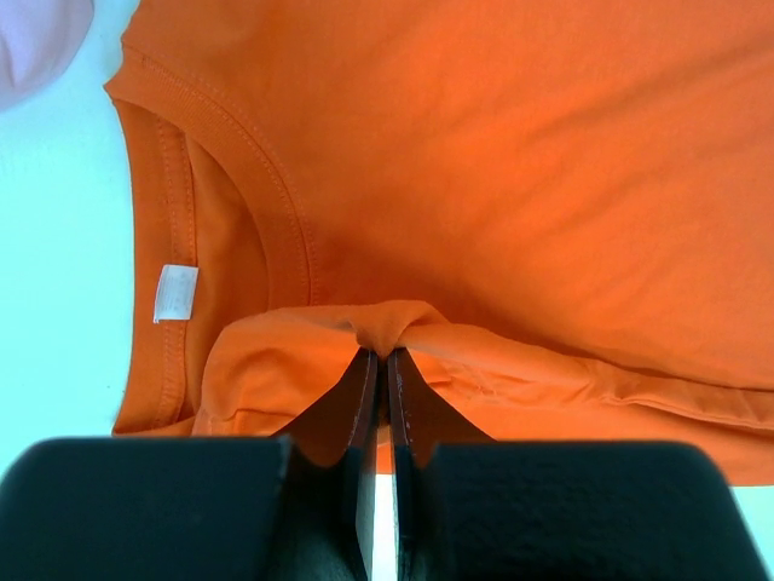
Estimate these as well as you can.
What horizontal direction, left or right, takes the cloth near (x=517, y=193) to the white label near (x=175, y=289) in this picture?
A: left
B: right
A
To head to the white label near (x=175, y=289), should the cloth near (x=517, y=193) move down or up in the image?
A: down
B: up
A
